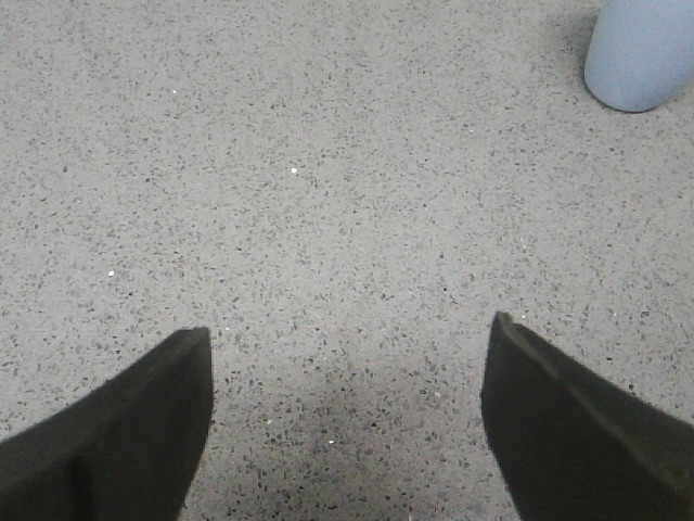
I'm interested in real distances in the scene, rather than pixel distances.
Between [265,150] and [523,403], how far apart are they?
254 mm

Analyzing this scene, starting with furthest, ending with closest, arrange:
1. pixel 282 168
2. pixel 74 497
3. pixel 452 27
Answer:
pixel 452 27 > pixel 282 168 > pixel 74 497

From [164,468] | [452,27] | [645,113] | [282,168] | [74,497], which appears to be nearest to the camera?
[74,497]

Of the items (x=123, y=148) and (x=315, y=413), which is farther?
(x=123, y=148)

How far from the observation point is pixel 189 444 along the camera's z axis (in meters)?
0.099

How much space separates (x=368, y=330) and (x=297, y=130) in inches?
5.28

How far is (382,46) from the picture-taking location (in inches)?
14.41

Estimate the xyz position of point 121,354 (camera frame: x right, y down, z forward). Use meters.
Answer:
(-0.111, 0.058, 0.263)

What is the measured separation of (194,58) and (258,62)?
0.139 ft

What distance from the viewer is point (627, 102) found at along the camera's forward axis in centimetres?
33.5

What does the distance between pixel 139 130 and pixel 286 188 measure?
0.327 ft

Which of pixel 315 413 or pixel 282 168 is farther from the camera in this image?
pixel 282 168

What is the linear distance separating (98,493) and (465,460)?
0.206 metres

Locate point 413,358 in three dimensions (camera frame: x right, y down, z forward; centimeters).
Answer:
(3.3, 6.1, 26.6)

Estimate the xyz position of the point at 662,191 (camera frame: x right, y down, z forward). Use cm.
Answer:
(18.6, -2.6, 31.8)

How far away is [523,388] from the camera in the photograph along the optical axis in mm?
97

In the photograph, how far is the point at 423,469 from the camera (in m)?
0.243

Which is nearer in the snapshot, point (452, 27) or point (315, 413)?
point (315, 413)

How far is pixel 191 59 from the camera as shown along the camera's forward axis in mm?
355

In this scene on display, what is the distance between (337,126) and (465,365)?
0.533 ft

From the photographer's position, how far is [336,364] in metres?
0.264

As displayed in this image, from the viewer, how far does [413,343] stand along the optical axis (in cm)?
27.0

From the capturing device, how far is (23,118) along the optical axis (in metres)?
0.328
